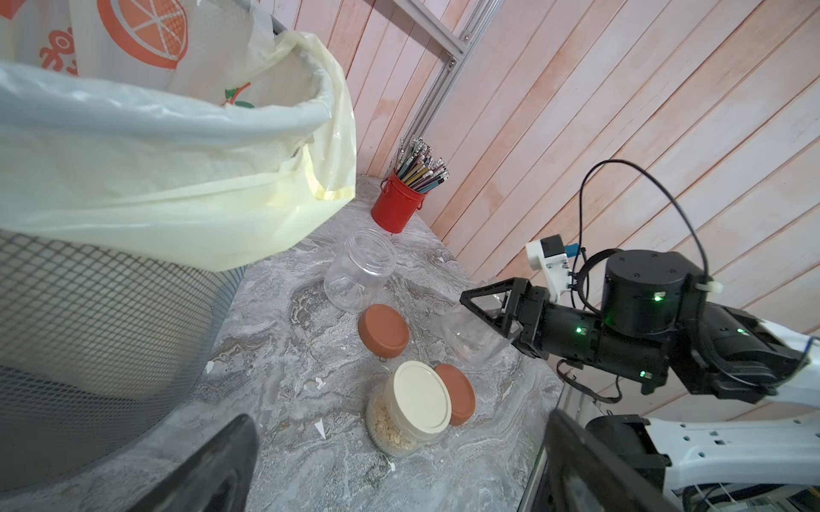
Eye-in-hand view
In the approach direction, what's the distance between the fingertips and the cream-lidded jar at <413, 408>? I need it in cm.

14.3 cm

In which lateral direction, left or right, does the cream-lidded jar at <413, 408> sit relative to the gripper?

right

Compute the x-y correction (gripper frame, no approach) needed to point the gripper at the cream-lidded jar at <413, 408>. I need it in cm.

1.1 cm to the right, 17.9 cm down

